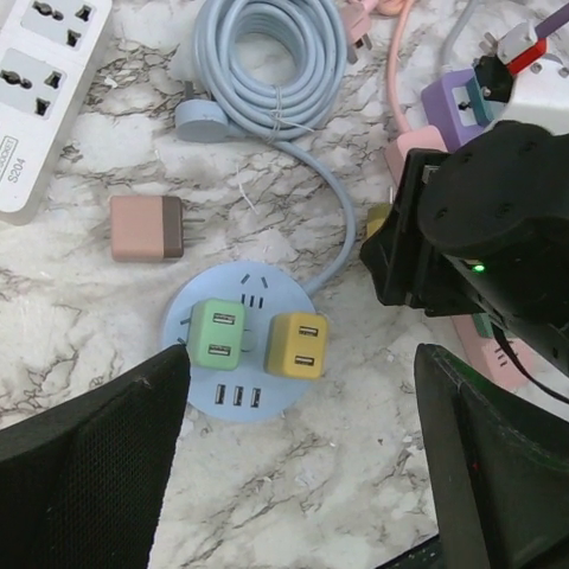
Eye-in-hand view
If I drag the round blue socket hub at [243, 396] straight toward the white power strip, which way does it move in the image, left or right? Left
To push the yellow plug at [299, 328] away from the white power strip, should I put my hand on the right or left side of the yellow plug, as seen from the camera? Left
